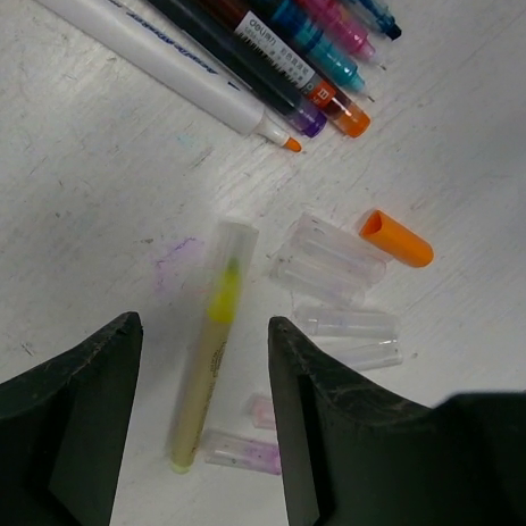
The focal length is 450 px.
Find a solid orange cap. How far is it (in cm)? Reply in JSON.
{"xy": [382, 231], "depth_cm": 17.7}
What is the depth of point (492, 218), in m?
0.195
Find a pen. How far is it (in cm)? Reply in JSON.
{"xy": [235, 55], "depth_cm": 14.7}
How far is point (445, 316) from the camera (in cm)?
21.0
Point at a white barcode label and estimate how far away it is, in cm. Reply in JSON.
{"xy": [251, 27], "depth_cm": 14.3}
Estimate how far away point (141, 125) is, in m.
0.157
